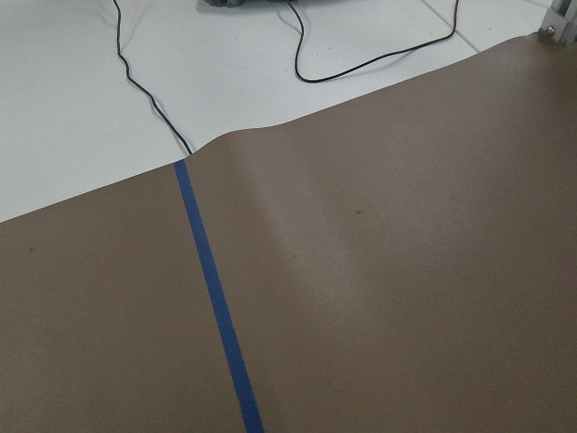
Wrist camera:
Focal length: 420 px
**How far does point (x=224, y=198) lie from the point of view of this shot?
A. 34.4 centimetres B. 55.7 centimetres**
A. 34.4 centimetres

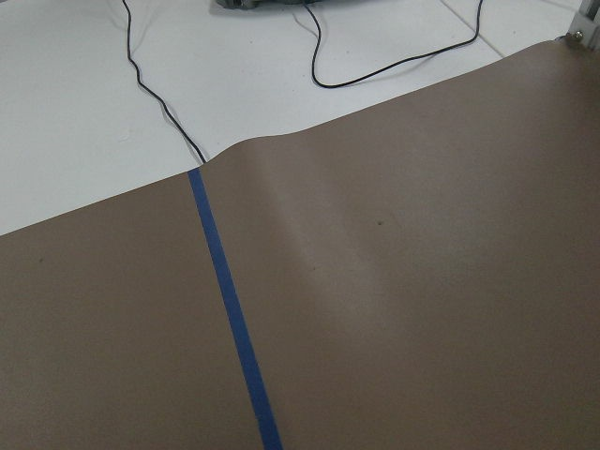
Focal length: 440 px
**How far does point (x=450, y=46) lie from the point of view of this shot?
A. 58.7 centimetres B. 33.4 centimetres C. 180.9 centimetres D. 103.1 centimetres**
A. 58.7 centimetres

